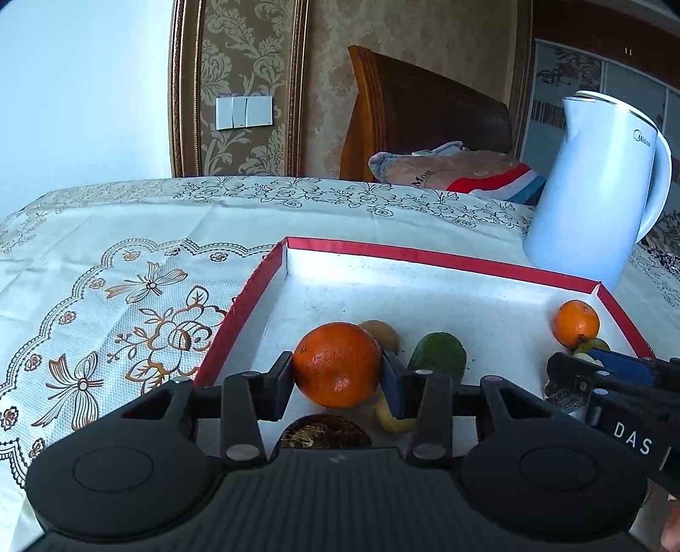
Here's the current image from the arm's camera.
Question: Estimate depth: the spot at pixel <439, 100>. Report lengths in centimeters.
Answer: 127.7 centimeters

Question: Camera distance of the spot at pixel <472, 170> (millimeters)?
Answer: 1132 millimeters

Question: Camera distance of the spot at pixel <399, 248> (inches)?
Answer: 10.0 inches

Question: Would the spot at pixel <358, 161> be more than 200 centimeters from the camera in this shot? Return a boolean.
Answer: False

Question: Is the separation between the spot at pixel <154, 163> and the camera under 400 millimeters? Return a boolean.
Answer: False

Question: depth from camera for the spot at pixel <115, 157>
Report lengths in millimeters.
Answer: 623 millimeters

